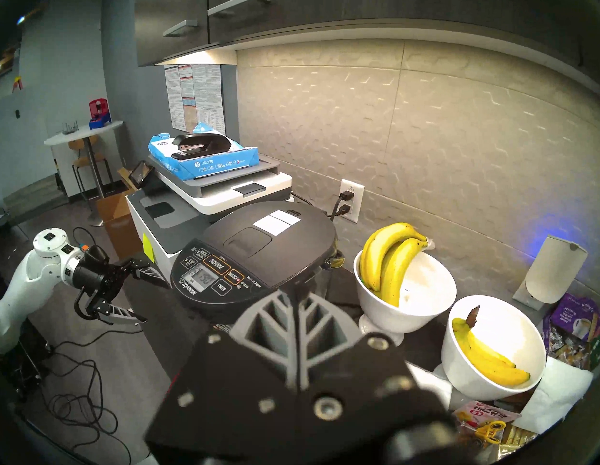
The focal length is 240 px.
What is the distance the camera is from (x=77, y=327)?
138.4cm

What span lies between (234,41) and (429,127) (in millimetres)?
418

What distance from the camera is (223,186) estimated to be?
0.597 meters

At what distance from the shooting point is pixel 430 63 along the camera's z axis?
0.412 metres

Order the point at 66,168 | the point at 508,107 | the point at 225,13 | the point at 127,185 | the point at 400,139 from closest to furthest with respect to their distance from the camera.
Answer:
the point at 225,13 → the point at 508,107 → the point at 400,139 → the point at 127,185 → the point at 66,168

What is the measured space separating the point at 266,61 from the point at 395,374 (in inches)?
34.24

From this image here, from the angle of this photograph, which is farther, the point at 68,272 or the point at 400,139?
the point at 400,139

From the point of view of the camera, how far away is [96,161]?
268.7cm

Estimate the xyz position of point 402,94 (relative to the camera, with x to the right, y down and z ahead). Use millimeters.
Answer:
(228, -304, 481)

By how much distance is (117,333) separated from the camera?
139.8 centimetres

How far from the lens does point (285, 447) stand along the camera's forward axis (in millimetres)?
39

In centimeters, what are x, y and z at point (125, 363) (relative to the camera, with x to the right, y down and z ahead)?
(-107.9, 81.6, 124.0)

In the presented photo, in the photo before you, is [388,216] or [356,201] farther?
[356,201]

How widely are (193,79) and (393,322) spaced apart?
50.74 inches

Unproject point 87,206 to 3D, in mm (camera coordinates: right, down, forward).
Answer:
(-2991, -352, 2824)

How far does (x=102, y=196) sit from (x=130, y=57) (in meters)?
1.818

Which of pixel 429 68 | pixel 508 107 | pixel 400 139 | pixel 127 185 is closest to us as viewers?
pixel 508 107

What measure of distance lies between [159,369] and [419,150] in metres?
1.659

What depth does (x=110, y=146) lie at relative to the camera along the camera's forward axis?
2.821 m

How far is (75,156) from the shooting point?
2.651m

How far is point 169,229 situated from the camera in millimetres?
555

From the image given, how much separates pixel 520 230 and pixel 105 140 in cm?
408.6

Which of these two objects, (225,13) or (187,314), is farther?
(187,314)
